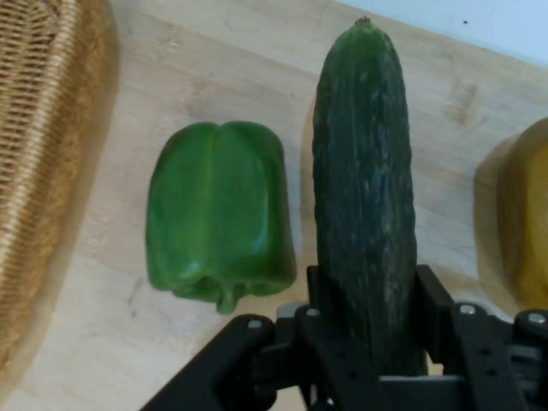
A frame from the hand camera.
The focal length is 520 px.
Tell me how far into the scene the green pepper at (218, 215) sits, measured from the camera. 8.7 inches
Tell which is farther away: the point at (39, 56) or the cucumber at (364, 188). The point at (39, 56)
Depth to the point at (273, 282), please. 9.1 inches
